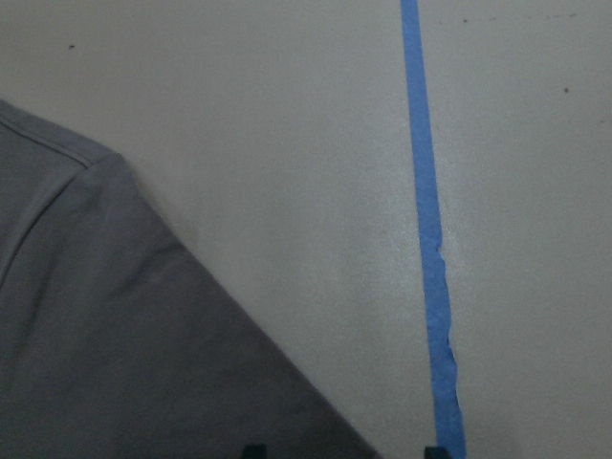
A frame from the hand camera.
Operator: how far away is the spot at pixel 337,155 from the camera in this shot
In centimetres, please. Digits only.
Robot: 22.5
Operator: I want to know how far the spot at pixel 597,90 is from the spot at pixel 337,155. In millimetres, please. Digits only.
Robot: 140
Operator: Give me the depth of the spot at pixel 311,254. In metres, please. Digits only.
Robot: 0.200
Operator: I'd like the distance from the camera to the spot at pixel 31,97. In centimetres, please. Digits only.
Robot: 26.9
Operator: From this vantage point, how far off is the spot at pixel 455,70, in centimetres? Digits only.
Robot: 24.5
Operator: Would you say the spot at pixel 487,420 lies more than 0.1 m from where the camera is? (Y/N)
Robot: Y.
